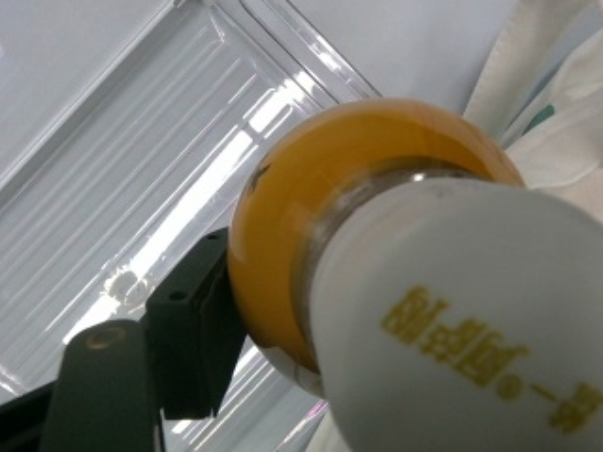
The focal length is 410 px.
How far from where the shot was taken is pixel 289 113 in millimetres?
198

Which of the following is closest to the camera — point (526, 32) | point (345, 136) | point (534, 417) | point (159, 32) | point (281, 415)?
point (534, 417)

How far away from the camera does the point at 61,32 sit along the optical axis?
0.632ft

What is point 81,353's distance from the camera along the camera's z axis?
69mm

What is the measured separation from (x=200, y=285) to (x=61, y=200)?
15.4 cm

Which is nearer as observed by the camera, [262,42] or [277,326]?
[277,326]

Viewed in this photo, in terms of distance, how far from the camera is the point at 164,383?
0.249 feet

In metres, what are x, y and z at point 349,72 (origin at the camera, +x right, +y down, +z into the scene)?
(0.024, -0.075, 0.197)

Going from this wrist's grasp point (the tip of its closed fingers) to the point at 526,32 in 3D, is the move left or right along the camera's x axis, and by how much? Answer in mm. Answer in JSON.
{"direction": "right", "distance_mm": 72}

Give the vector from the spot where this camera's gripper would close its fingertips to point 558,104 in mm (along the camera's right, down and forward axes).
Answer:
(93, -60, 56)

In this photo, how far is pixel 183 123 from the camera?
0.649 ft

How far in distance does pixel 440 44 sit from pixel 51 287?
0.222 m

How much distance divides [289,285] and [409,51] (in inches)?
6.47

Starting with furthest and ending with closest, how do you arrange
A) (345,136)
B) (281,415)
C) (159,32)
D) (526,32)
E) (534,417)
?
(281,415) > (159,32) > (526,32) > (345,136) > (534,417)

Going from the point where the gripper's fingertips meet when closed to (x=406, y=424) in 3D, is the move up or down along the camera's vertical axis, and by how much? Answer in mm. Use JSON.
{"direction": "down", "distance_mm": 17}

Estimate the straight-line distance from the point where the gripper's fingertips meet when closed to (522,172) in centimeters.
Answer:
6.4

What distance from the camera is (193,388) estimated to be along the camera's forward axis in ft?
0.248

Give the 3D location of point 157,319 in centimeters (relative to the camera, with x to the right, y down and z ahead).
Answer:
(-2.5, 1.6, 7.4)

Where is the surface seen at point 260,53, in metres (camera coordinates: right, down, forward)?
(-0.019, -0.082, 0.195)

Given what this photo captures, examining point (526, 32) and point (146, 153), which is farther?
point (146, 153)

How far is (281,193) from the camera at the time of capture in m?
0.076

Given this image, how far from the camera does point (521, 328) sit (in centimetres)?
4.7

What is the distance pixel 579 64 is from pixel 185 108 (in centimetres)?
18.2

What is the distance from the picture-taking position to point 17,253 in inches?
7.98

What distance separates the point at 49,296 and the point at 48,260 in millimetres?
17

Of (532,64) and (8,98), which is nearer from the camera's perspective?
(532,64)

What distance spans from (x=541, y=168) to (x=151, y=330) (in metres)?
0.123
